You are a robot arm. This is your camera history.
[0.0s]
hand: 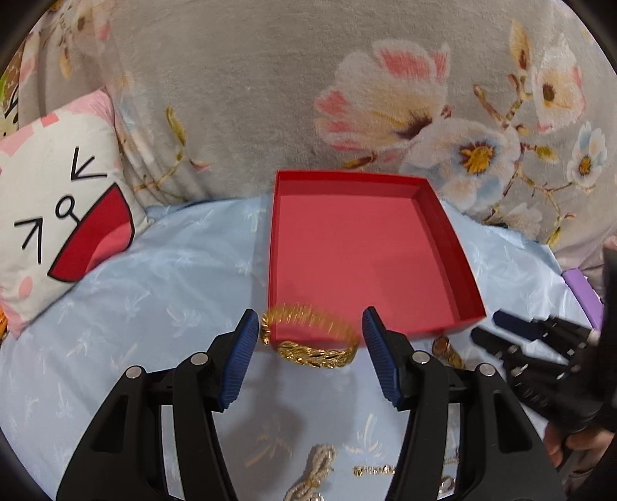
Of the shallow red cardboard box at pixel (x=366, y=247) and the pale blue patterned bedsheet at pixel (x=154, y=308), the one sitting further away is the shallow red cardboard box.
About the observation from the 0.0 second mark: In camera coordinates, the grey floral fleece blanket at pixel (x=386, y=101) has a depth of 25cm.
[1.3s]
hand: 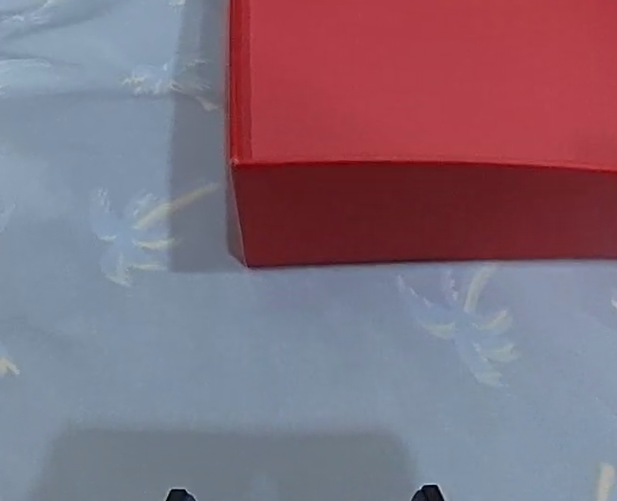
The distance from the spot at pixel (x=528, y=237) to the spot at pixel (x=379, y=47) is 11cm.
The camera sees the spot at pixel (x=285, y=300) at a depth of 17cm.
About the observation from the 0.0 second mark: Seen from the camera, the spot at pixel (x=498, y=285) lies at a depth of 28cm.
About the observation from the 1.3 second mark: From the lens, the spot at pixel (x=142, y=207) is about 19cm away.
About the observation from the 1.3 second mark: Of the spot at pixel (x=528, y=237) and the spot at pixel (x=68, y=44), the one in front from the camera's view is the spot at pixel (x=528, y=237).
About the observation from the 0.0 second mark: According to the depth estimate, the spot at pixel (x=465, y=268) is 25cm from the camera.
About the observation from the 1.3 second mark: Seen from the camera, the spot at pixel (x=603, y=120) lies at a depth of 23cm.
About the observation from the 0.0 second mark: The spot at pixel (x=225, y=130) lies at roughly 31cm from the camera.
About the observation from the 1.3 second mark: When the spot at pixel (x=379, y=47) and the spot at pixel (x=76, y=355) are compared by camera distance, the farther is the spot at pixel (x=379, y=47).
